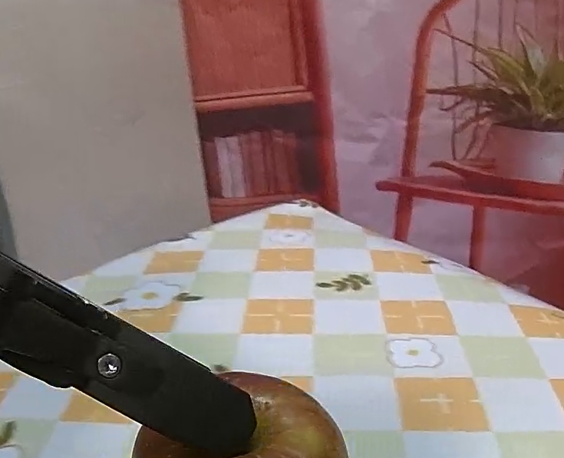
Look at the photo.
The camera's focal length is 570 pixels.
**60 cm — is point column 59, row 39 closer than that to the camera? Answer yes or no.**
no

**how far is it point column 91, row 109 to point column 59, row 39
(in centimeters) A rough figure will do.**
18 cm

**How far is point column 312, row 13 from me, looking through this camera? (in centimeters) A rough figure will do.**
81 cm

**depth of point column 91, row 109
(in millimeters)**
1228 mm

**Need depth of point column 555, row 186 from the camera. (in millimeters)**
861 mm

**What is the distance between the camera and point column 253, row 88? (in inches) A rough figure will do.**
34 in

